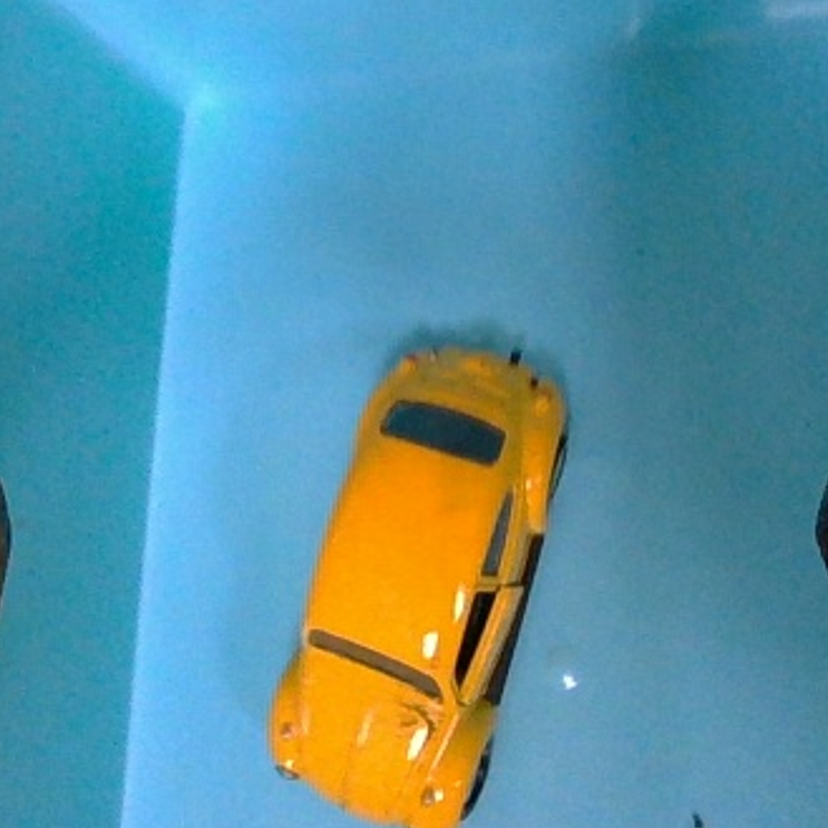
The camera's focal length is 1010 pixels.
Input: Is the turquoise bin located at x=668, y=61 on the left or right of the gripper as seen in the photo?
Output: right
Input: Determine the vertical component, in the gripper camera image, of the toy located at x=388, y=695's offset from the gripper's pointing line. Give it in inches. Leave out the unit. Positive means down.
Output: 4.3
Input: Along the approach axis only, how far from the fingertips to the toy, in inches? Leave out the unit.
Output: 2.3
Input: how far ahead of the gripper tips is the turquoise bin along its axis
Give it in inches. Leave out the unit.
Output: 6.6
